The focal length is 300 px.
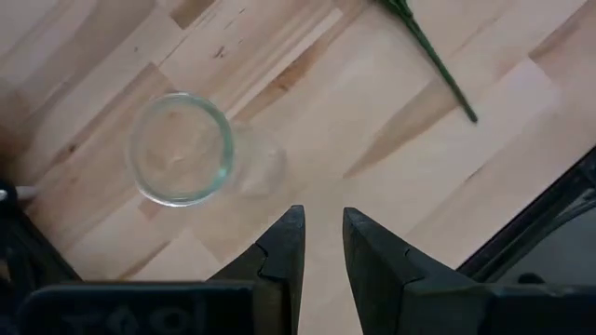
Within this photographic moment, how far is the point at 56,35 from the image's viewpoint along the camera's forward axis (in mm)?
270

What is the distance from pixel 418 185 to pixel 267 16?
0.646 ft

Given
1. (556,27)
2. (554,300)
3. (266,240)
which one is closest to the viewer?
(554,300)

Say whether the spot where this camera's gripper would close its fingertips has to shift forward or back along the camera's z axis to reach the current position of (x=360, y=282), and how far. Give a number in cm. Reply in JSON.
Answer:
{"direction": "back", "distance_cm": 2.2}

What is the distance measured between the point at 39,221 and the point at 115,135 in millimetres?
106

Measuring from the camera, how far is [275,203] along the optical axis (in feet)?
0.861

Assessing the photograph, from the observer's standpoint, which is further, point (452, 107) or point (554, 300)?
point (452, 107)

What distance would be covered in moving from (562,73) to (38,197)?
472 millimetres

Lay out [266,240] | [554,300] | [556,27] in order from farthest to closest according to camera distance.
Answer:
1. [556,27]
2. [266,240]
3. [554,300]

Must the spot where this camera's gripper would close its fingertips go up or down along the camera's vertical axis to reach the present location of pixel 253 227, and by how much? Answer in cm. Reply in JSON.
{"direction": "down", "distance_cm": 3.1}

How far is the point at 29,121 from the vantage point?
271 millimetres

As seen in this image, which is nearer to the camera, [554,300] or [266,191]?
[554,300]

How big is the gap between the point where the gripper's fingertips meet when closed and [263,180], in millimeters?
159

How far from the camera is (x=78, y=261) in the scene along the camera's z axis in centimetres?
26.9

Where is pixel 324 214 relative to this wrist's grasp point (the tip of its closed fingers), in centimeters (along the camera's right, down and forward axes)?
(1.1, 1.9, 15.1)

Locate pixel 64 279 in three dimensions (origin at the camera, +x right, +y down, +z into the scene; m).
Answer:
(-0.203, 0.095, 0.258)

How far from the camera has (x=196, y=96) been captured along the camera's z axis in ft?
0.870

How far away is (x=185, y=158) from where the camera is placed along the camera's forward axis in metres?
0.266

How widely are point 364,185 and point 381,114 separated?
6.2 centimetres

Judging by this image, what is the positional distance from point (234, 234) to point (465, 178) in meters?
0.205

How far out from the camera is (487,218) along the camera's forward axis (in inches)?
10.02

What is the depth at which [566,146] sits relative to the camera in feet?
0.827

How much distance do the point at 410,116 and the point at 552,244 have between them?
0.153m

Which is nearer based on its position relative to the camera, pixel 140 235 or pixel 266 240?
pixel 266 240

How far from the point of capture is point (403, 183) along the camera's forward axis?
0.258 meters

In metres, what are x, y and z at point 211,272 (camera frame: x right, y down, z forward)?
(-0.078, 0.090, 0.265)

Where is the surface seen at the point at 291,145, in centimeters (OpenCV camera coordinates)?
(-0.7, -2.1, 26.2)
